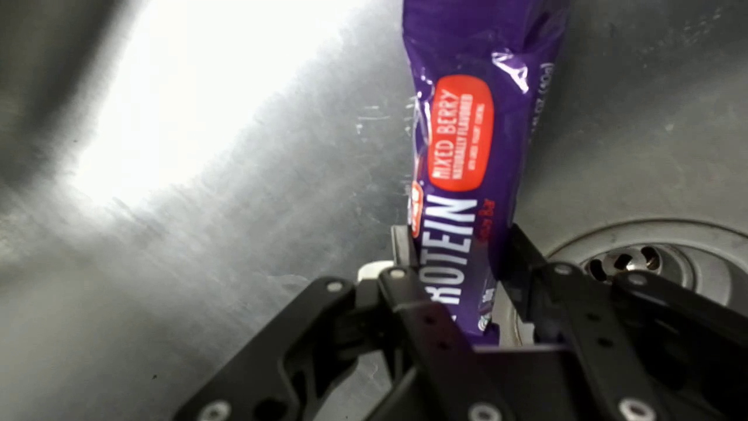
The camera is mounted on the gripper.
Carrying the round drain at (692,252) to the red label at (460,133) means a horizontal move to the left in the frame.
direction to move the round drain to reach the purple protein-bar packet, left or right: left
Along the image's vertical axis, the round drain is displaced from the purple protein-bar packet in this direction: down.
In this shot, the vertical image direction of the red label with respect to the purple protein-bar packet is down.
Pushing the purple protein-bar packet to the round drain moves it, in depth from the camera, farther
